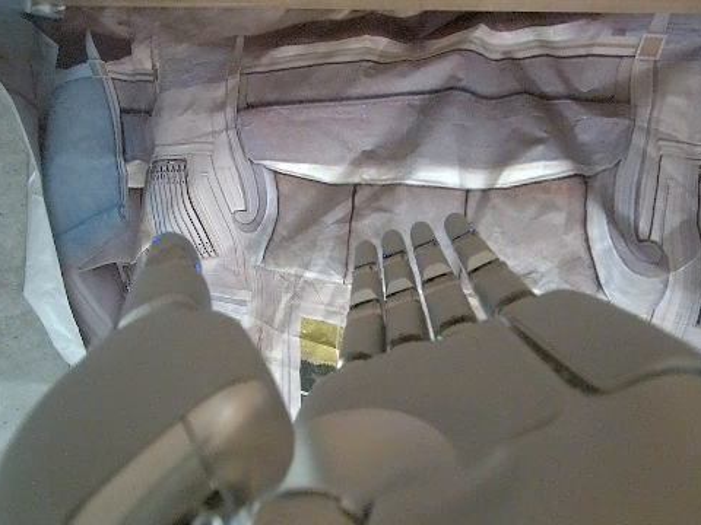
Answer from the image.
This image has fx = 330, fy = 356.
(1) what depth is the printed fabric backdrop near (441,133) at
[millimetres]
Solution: 452 millimetres.
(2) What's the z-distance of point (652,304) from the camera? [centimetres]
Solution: 37.0 centimetres from the camera.
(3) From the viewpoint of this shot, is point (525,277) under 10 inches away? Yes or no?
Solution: no
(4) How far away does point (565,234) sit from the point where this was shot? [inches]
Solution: Depth: 16.9 inches.
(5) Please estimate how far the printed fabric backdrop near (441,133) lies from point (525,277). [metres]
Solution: Around 0.230 metres.
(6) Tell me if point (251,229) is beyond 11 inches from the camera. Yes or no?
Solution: yes
